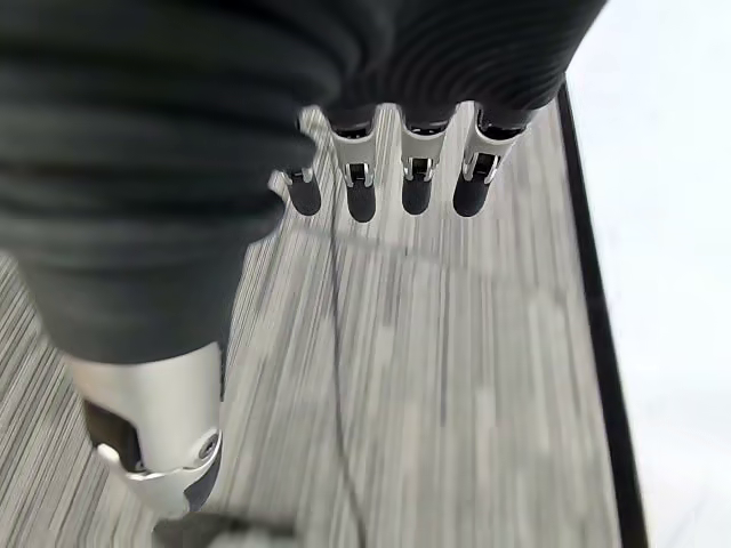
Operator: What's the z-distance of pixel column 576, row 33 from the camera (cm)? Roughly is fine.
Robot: 7 centimetres
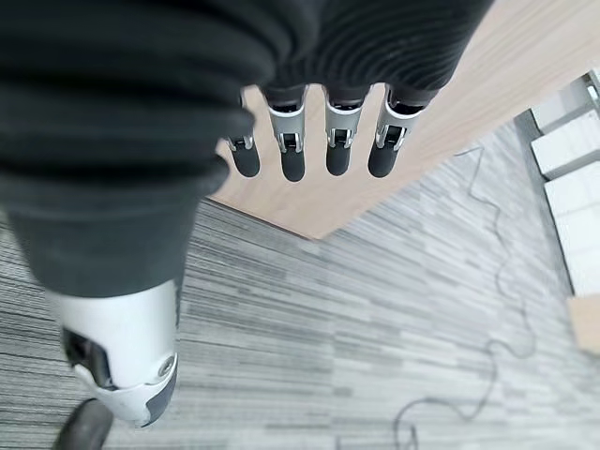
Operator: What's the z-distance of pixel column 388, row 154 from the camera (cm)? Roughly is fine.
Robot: 15 centimetres
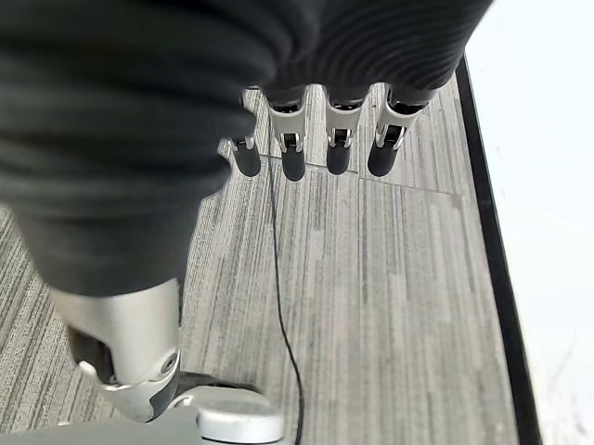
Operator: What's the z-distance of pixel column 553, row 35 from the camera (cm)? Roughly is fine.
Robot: 58 centimetres
